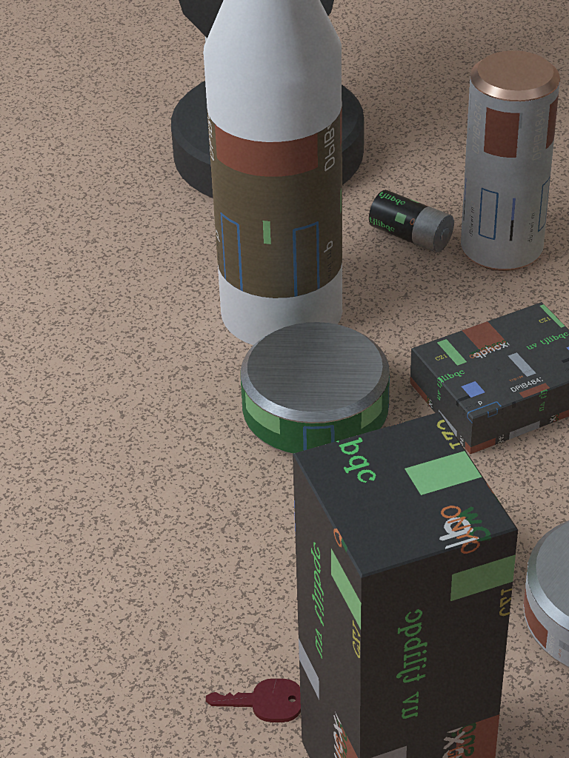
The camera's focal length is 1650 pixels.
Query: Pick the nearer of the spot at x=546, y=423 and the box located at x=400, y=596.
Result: the box located at x=400, y=596
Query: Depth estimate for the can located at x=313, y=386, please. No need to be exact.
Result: roughly 92 centimetres
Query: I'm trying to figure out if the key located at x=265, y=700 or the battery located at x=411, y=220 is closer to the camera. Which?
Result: the key
